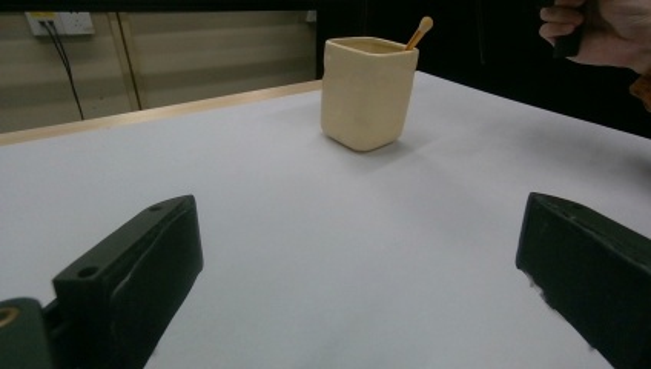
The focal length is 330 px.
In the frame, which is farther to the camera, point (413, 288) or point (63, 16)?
point (63, 16)

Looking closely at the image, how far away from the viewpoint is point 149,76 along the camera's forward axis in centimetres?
136.1

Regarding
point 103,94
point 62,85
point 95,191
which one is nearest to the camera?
point 95,191

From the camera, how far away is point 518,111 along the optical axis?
54.9 cm

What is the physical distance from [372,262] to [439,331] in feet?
0.21

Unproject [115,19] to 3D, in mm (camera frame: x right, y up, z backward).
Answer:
(-755, 597, -1193)

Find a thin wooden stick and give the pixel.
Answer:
(418, 31)

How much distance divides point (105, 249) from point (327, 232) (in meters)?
0.20

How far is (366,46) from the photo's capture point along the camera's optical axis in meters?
0.40

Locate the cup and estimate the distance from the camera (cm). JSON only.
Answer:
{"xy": [364, 93], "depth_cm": 33.7}

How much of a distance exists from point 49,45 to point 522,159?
55.57 inches

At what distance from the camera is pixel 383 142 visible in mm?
381

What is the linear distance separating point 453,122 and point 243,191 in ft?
1.10

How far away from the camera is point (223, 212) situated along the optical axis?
0.896ft

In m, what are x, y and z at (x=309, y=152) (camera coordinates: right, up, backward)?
(-0.017, 0.035, -0.372)

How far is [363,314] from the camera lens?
0.20m

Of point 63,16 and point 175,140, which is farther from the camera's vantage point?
point 63,16

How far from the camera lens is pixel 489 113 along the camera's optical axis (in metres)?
0.53

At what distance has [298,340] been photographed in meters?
0.18
